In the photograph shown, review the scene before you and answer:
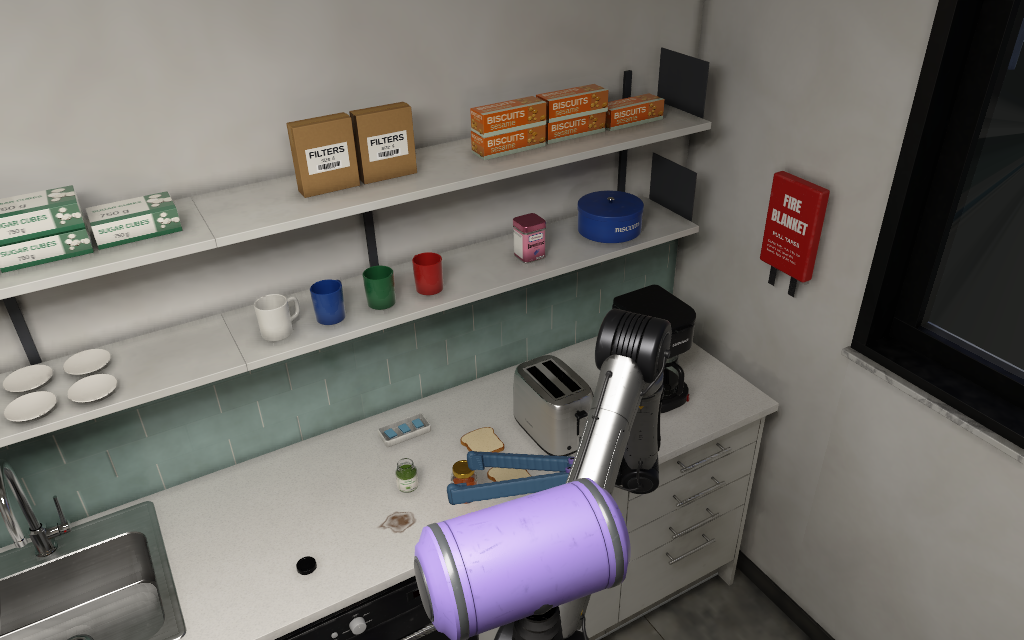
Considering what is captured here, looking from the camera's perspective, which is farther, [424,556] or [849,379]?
[849,379]

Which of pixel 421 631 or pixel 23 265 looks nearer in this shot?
pixel 23 265

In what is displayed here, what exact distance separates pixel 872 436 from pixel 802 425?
0.270 metres

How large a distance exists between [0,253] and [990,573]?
97.70 inches

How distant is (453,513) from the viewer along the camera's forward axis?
2.131 meters

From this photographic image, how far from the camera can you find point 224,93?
1.825 meters

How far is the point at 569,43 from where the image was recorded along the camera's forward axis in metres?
2.229

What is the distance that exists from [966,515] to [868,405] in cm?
37.6

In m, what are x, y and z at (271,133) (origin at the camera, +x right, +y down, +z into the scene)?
(-0.589, -0.457, 1.922)

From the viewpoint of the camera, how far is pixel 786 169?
7.558ft

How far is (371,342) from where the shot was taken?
7.732 ft

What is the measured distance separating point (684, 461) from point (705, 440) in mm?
113

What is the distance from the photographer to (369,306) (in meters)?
2.059

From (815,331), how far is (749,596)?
3.828 ft

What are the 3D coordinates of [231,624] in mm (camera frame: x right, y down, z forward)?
(-661, 717, 1849)

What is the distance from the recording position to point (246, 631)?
6.011 feet

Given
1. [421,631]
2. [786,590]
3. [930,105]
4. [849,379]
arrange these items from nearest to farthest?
[930,105], [421,631], [849,379], [786,590]

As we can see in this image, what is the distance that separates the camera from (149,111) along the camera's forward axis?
5.781ft

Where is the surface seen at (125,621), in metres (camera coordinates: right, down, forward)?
(-1.015, 0.792, 2.062)

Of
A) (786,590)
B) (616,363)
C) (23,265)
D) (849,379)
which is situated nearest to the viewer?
(616,363)

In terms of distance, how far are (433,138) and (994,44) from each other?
1.366 m

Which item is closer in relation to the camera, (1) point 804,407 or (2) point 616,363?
(2) point 616,363

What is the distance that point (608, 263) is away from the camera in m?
2.706
